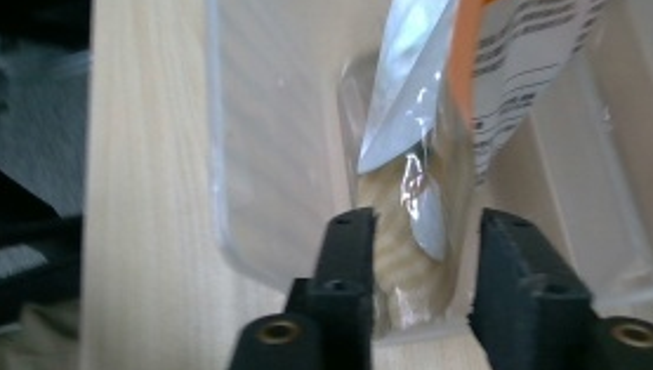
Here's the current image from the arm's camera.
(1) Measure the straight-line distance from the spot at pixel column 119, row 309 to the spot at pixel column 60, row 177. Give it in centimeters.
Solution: Around 110.0 cm.
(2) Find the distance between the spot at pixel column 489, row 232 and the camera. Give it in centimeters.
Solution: Around 9.2 cm.
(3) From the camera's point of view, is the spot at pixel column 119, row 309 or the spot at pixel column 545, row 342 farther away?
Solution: The spot at pixel column 119, row 309.
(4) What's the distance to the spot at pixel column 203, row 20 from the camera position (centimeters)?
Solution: Around 27.7 cm.
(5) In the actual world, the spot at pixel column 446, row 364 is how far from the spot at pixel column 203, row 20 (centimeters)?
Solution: Around 20.8 cm.
